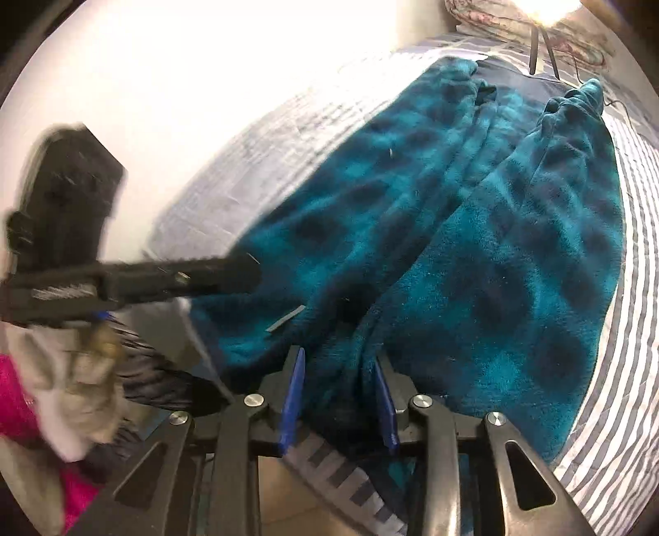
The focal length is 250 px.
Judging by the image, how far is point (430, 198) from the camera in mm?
168

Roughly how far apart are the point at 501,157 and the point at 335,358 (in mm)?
221

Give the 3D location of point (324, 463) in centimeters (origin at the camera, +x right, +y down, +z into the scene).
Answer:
(-0.3, 12.0, 13.8)

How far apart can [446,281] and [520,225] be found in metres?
0.073

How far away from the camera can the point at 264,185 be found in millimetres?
308

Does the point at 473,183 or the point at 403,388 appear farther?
the point at 473,183

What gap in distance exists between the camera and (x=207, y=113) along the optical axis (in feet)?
1.111

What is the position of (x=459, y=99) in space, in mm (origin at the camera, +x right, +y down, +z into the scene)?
(159, -222, 216)

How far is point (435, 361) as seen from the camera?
0.126 meters

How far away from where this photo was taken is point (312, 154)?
309mm

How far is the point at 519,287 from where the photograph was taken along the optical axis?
12.1 centimetres

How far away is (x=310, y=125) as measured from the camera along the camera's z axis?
1.116ft

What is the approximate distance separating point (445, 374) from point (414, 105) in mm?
290

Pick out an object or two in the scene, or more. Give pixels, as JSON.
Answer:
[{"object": "bed", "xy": [634, 330]}]

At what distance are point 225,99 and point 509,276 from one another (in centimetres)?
50.1

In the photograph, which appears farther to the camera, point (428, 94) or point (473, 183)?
point (428, 94)

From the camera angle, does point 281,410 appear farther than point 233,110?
No

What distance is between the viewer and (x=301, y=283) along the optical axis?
0.167 m
